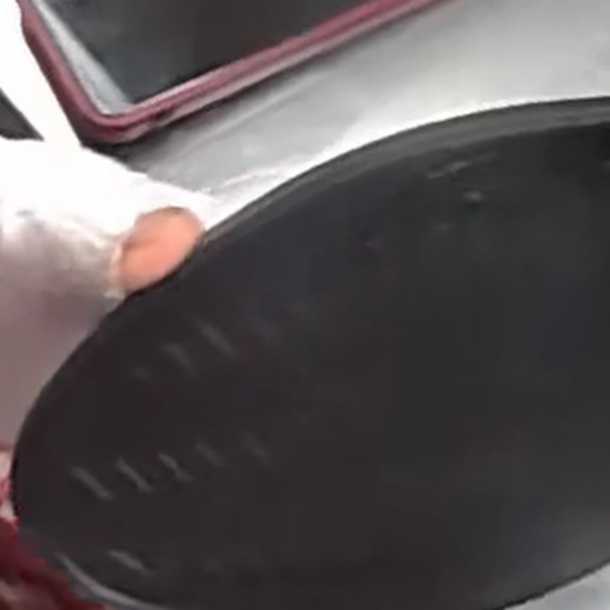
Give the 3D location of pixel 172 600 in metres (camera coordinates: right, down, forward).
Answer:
(-0.027, 0.061, 0.291)

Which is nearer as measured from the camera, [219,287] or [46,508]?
[219,287]

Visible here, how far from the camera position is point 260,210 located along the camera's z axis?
247 millimetres

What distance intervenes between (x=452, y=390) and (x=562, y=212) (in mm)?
39

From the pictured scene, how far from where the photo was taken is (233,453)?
10.81 inches

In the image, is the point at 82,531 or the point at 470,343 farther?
the point at 82,531

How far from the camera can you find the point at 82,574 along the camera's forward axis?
292 millimetres

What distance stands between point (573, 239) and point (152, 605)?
0.120 meters

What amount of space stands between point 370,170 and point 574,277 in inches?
1.58

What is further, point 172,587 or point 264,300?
point 172,587

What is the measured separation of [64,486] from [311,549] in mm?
52

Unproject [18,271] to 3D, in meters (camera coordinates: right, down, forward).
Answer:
(-0.058, -0.007, 0.280)

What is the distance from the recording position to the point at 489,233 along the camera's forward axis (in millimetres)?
243

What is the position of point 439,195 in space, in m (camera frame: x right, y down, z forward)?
(0.024, -0.019, 0.243)

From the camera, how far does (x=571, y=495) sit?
254 mm

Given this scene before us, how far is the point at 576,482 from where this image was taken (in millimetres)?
252

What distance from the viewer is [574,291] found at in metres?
0.242

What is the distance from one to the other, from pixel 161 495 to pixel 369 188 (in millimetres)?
82

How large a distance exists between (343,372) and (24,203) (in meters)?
0.075

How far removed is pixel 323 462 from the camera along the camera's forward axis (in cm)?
27.0

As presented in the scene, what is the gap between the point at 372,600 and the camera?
0.276 m
